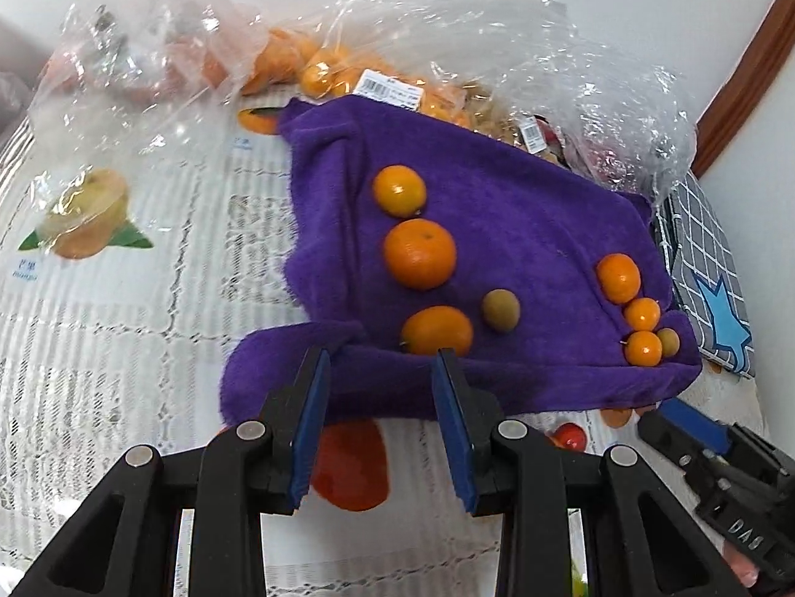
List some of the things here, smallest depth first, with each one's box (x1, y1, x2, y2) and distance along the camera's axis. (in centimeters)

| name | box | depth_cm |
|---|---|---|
| orange fruit | [400, 306, 473, 357] | 17.8 |
| orange fruit | [383, 218, 457, 291] | 20.2 |
| small brown fruit | [482, 289, 521, 334] | 21.1 |
| orange fruit | [373, 165, 427, 219] | 23.3 |
| orange fruit | [623, 331, 663, 367] | 23.5 |
| orange fruit | [623, 297, 661, 332] | 25.7 |
| orange fruit | [657, 328, 681, 358] | 25.8 |
| orange fruit | [596, 254, 641, 304] | 26.0 |
| purple towel | [221, 97, 700, 422] | 29.7 |
| orange fruit | [299, 62, 333, 98] | 30.4 |

